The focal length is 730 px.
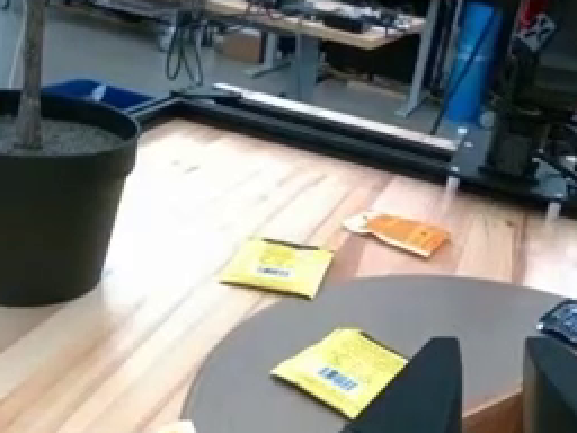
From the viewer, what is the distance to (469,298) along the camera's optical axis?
0.524 metres

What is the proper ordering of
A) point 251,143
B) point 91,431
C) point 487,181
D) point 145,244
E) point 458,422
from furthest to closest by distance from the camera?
point 251,143, point 487,181, point 145,244, point 91,431, point 458,422

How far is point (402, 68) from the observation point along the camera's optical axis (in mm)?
3650

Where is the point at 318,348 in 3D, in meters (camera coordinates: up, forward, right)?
(-0.077, 0.430, 0.019)

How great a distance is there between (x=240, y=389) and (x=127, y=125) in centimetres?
18.2

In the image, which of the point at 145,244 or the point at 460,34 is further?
the point at 460,34

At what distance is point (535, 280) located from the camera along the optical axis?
1.869 feet

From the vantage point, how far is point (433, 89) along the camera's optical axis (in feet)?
11.978

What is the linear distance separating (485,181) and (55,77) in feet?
9.915

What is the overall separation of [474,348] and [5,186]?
0.285m

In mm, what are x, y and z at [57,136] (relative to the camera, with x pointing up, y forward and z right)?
(47, 467, -133)

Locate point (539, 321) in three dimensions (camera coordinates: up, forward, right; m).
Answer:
(-0.075, 0.497, 0.179)

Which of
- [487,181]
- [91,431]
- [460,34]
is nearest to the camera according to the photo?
[91,431]

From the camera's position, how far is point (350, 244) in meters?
0.588

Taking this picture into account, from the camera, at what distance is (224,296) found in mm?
487

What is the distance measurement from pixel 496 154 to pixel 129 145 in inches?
16.79

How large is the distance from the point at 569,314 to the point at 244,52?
11.688ft

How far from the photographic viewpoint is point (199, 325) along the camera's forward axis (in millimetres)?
451

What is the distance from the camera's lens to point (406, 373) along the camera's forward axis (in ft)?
0.293

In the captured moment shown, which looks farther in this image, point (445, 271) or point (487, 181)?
point (487, 181)

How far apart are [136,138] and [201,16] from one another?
180.7 centimetres

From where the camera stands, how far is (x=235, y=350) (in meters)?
0.428

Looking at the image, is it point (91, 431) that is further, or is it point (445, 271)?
point (445, 271)
